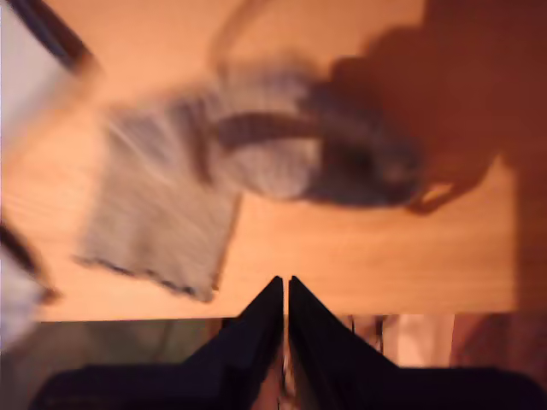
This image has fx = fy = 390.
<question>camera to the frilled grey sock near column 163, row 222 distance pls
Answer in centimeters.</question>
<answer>23</answer>
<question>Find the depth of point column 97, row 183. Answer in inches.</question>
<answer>9</answer>
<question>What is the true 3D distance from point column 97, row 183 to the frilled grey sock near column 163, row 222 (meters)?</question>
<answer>0.04</answer>
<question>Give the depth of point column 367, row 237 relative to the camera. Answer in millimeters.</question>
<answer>237</answer>
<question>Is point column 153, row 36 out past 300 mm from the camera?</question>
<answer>no</answer>
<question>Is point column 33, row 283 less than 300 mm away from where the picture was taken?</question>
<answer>yes</answer>
